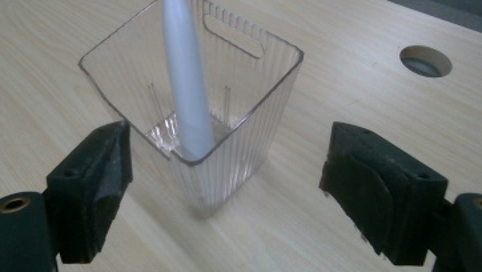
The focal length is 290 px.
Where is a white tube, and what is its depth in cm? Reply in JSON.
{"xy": [180, 32], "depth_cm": 19.1}
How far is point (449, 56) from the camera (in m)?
0.317
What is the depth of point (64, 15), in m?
0.400
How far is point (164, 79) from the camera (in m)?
0.251
